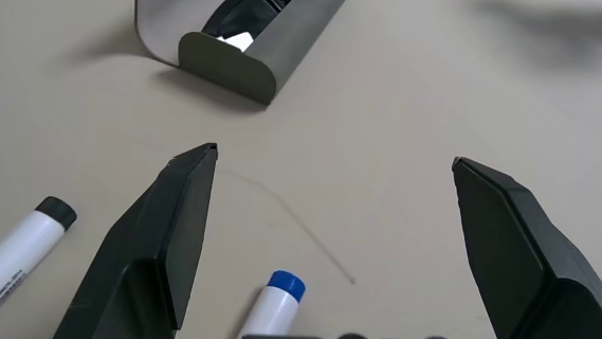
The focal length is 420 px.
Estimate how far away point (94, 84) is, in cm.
21.2
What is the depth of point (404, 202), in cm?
20.3
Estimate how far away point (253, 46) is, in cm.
21.6
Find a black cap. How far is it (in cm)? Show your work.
Location: (56, 208)
Endpoints: (43, 201), (73, 222)
Size in the image = √((73 − 43)² + (222 − 201)²) = 37 px
Real size ≈ 1.3 cm
Depth = focal length × real size / size in the image = 420 × 1.3 / 37 = 14.8 cm
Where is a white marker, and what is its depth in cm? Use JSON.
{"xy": [4, 268], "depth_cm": 13.3}
